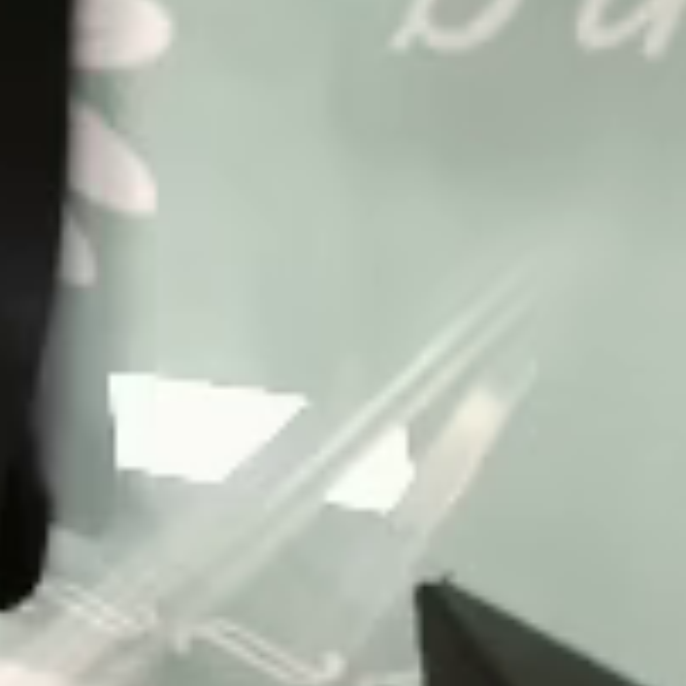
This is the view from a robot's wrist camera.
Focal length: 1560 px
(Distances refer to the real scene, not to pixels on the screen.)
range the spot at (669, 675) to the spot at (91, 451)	10.1 cm
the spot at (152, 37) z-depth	21.9 cm
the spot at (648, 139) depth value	19.1 cm
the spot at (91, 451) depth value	26.8 cm
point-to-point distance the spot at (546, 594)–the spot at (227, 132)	8.1 cm
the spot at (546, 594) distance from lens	23.2 cm
